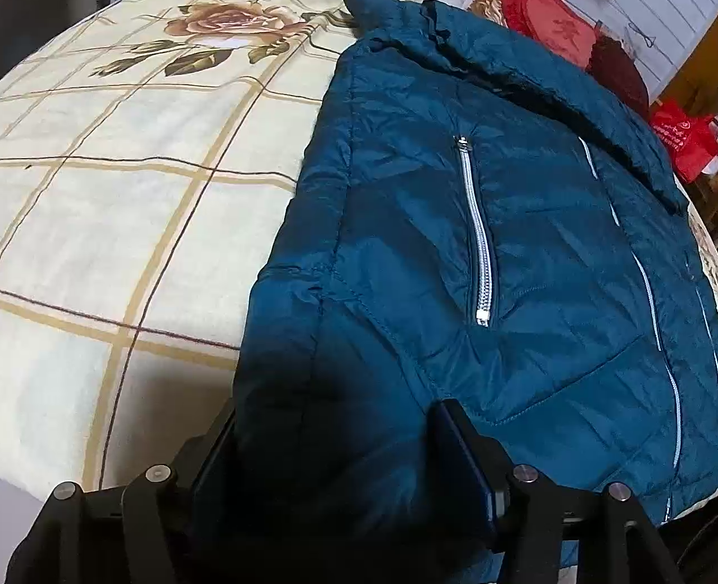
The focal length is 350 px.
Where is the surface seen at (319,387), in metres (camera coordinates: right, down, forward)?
(-0.011, 0.027, 0.097)

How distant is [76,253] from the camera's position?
0.122 metres

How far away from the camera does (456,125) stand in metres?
0.218

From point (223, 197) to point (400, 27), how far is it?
10.22 inches

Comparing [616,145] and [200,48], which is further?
[616,145]

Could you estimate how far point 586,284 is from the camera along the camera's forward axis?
164 millimetres

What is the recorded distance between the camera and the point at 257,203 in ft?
0.531

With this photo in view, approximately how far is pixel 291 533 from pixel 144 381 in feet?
0.251

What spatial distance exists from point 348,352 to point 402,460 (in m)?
0.037

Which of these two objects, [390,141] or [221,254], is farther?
[390,141]

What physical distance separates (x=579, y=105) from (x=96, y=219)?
42.6cm

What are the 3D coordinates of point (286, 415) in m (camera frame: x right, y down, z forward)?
(-0.020, 0.035, 0.092)

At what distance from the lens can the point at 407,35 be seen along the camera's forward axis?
0.837ft

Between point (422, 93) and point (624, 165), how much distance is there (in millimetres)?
295

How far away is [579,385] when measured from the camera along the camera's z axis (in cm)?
12.7

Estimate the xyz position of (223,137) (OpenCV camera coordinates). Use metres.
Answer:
(-0.079, -0.093, 0.180)

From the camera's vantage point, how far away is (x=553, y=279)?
0.515ft

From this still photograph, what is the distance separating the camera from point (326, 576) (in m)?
0.073

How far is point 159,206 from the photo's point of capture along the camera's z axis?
14.6 cm

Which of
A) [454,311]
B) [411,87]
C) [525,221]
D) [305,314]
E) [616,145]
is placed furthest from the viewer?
[616,145]

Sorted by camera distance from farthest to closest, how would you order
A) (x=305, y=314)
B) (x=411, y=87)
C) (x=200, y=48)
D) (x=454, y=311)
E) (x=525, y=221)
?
1. (x=200, y=48)
2. (x=411, y=87)
3. (x=525, y=221)
4. (x=454, y=311)
5. (x=305, y=314)

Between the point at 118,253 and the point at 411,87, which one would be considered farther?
the point at 411,87

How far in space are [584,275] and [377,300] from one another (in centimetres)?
13.4
